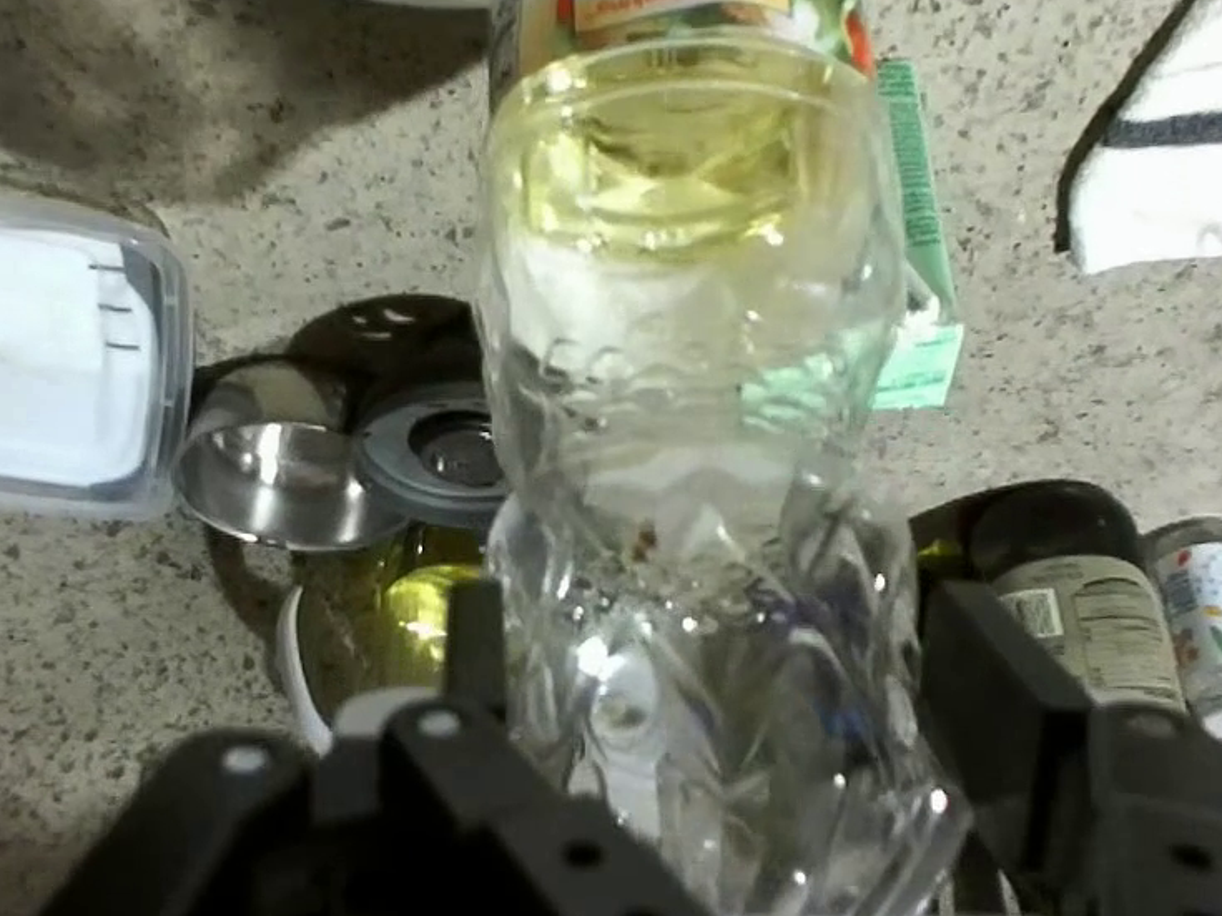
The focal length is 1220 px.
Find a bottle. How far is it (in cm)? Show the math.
Position in the image: (1051, 541)
Edges: (1003, 496), (1174, 667)
Size in the image = √((1174 − 1003)² + (667 − 496)²) = 242 px
True size ≈ 10.9 cm
Distance = focal length × true size / size in the image = 1220 × 10.9 / 242 = 55.0 cm
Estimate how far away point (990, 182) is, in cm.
43.1
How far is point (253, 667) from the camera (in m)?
0.602
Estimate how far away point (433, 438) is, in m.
0.474
